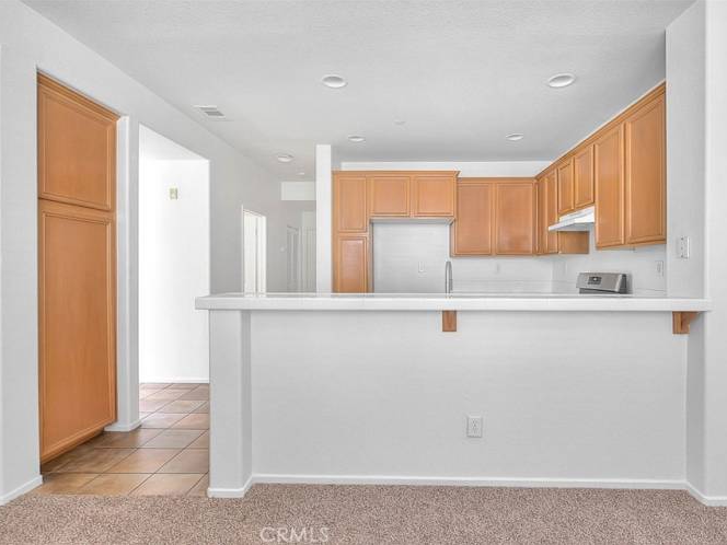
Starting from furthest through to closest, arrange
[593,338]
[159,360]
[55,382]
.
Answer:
1. [159,360]
2. [55,382]
3. [593,338]

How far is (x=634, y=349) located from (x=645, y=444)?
0.47 metres

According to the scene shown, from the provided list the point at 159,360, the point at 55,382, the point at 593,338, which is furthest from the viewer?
the point at 159,360

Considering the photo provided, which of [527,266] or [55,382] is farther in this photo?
[527,266]

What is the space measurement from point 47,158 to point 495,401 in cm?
272

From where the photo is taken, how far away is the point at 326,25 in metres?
2.40

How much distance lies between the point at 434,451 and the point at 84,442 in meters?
2.25

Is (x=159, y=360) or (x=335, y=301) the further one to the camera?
(x=159, y=360)

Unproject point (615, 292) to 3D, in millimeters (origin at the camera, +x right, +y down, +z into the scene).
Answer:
(1974, 158, 3451)

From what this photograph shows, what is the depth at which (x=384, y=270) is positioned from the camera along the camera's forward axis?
539 cm

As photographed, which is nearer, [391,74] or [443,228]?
[391,74]

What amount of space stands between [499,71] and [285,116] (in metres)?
1.77

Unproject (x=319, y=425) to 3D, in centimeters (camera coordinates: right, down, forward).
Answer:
(-22, 77, 232)

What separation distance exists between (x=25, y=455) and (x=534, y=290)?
15.7ft

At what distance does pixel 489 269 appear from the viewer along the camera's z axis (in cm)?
532

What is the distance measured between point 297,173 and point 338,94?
3041 mm

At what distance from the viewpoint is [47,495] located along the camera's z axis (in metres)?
2.30

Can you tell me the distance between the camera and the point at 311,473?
232 cm

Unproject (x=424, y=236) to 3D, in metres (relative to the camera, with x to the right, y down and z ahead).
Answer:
(0.73, -0.42, 5.37)

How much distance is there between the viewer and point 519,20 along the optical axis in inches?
90.3

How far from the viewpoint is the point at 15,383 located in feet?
7.59

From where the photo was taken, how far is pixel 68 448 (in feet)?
9.29

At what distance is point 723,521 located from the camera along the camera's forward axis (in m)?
1.84
